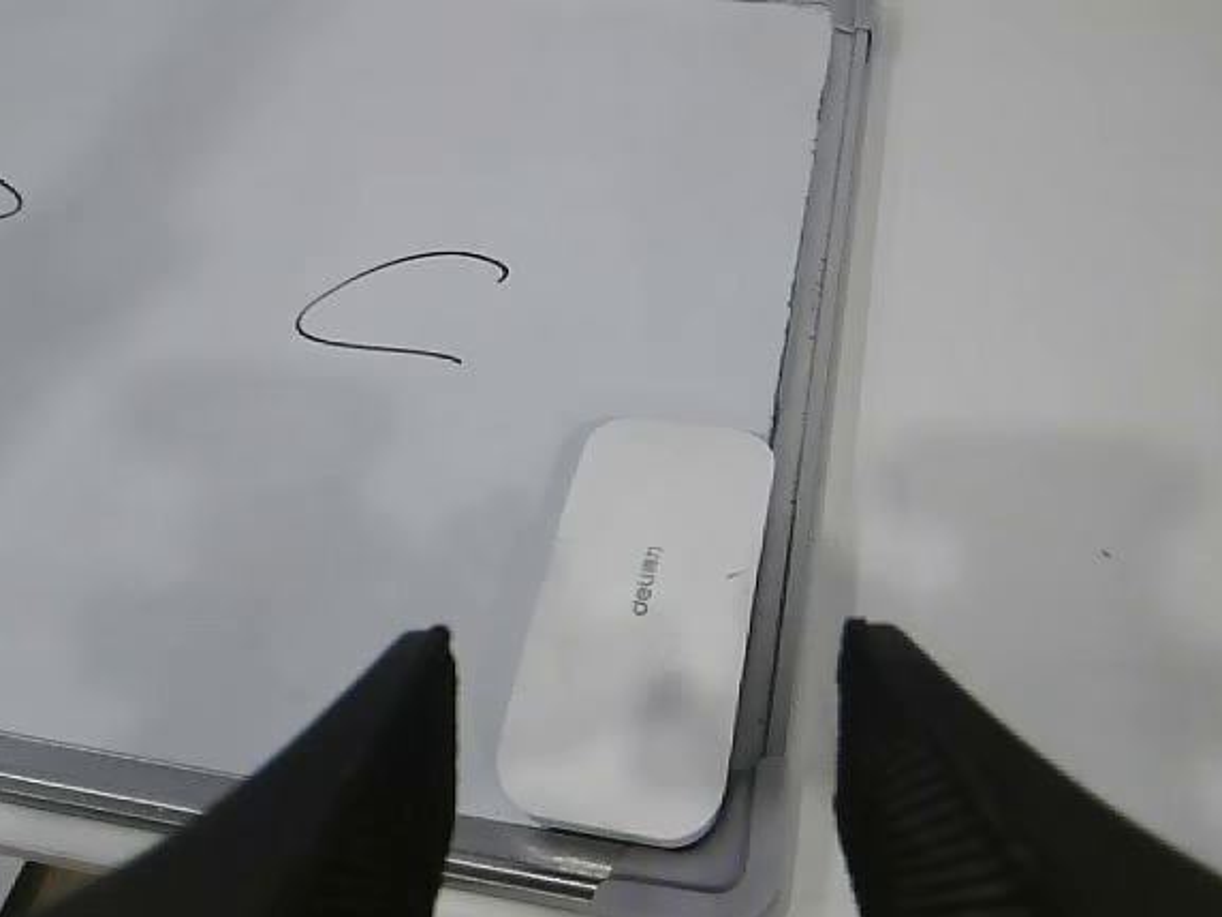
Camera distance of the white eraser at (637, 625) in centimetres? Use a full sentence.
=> The white eraser at (637, 625) has a depth from the camera of 29.3 centimeters.
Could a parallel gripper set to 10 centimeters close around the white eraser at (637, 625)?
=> Yes
